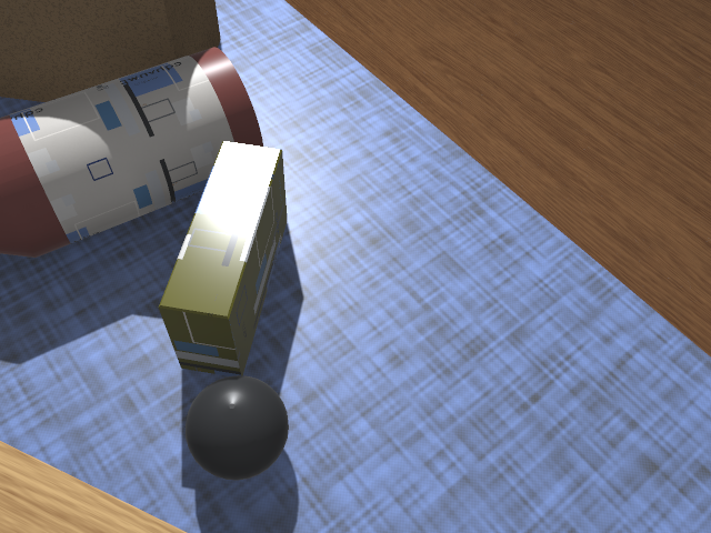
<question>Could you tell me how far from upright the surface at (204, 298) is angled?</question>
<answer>90 deg</answer>
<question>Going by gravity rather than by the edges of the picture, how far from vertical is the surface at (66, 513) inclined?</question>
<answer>90 deg</answer>
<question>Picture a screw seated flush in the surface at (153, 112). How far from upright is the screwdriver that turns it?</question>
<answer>25 deg</answer>
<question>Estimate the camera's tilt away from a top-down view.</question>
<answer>35 deg</answer>
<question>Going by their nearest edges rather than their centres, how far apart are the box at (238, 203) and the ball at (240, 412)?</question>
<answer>1.1 centimetres</answer>
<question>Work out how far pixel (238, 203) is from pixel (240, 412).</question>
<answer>9.6 centimetres</answer>
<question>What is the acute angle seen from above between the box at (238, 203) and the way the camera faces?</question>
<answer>7 deg</answer>
